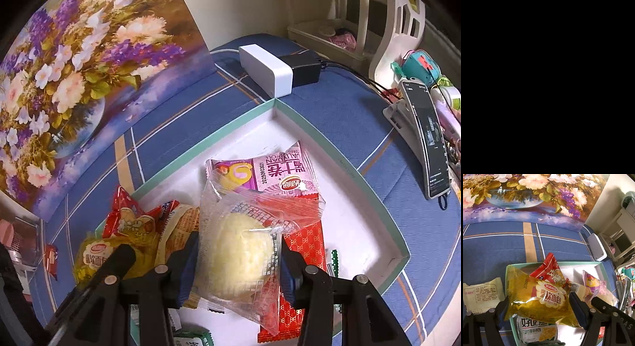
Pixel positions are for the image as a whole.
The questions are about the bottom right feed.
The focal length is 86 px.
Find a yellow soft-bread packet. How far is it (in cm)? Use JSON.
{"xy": [542, 298], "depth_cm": 9.0}
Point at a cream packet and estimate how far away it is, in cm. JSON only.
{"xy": [483, 294], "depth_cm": 11.8}
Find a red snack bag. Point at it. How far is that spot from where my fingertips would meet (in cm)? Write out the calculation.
Where the fingertips would meet: pixel (541, 292), depth ≈ 13.1 cm
Red snack bag: pixel (551, 270), depth ≈ 14.4 cm
Forward = object depth - fingertip depth = 14.4 - 13.1 = 1.3 cm
Right of the fingertips ≈ 1.7 cm
Down from the fingertips ≈ -3.4 cm
Straight-line distance = sqrt(forward^2 + right^2 + down^2) = sqrt(1.3^2 + 1.7^2 + (-3.4)^2) = 4.0 cm
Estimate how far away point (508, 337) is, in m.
0.114
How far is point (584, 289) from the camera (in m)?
0.153
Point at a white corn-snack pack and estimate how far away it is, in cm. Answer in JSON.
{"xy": [536, 330], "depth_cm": 11.2}
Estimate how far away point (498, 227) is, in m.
0.207
